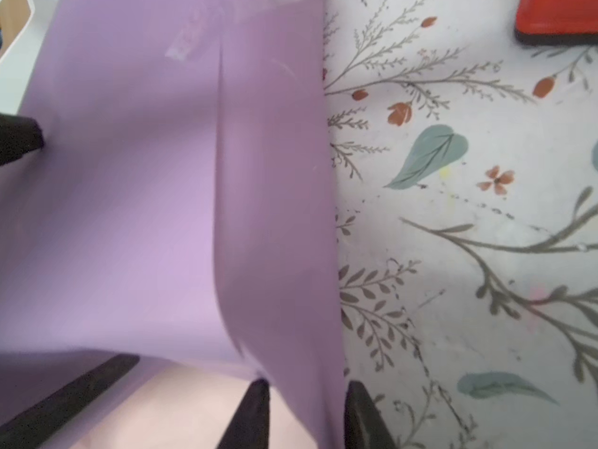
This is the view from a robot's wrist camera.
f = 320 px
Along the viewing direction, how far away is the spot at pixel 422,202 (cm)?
About 12.5cm.

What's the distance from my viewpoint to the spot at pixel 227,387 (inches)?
About 5.6in.

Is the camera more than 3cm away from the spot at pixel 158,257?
Yep.

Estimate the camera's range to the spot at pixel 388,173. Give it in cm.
About 13.5cm.

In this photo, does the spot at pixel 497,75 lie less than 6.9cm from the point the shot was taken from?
Nope.

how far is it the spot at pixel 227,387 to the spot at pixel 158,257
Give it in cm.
About 9.0cm.

